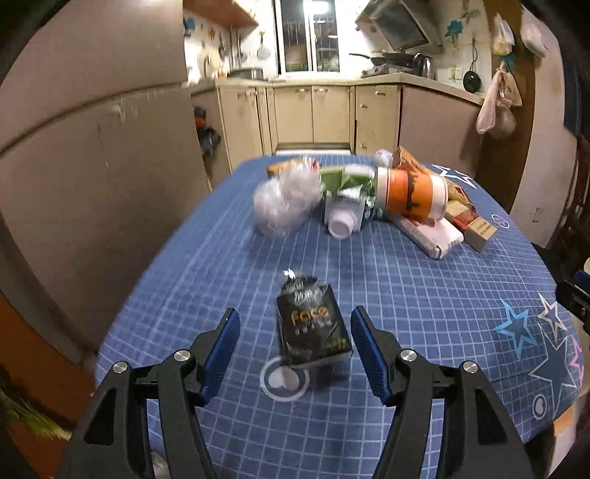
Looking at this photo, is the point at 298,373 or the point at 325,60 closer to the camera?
the point at 298,373

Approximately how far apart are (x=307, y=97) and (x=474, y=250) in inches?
92.48

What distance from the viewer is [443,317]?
0.166 metres

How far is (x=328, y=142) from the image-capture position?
2.279 metres

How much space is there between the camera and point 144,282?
8.81 inches

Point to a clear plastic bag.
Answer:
(284, 203)

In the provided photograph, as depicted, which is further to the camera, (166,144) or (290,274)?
(166,144)

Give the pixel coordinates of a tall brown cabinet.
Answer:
(92, 147)

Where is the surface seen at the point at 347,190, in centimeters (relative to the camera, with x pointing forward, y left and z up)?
(23.8, -5.8, 6.6)

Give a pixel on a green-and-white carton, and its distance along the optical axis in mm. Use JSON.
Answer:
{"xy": [347, 206], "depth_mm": 247}

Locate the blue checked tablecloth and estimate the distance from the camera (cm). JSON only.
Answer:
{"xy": [424, 295], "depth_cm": 18.8}

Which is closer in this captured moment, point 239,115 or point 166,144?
point 166,144

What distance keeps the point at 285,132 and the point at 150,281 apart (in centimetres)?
243.8

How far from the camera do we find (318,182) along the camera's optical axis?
0.791ft

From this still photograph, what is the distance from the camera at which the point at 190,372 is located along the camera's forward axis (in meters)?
0.068

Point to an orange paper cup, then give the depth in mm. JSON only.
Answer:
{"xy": [411, 193], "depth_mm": 227}

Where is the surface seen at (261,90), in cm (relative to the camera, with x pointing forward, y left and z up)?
(147.7, 26.3, 128.5)

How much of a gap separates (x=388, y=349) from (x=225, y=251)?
0.216 meters

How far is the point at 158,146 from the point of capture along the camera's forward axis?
40.9cm

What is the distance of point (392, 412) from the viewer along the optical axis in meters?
0.116

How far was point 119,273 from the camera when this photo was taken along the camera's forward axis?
339 mm

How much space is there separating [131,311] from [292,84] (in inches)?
96.65
